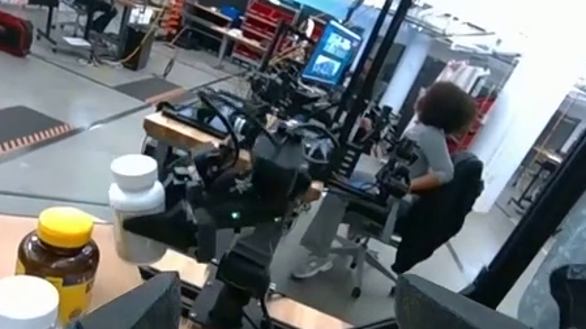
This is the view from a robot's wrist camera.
[request] From the camera's view, which of the two is not the rightmost: the white cap @ (22, 297) or the white bottle @ (135, 192)?
[reply] the white cap
[request] Scanning the image left to right, which of the white bottle @ (135, 192) or the white cap @ (22, 297) would the arm reach last?
[reply] the white bottle
[request] If the white cap @ (22, 297) and the white bottle @ (135, 192) swapped places, would the white cap @ (22, 297) look bigger to the camera afterward?
[reply] no
[request] Which statement about distance from the camera is true: the white bottle @ (135, 192) is nearer or the white cap @ (22, 297) is nearer?
[reply] the white cap is nearer
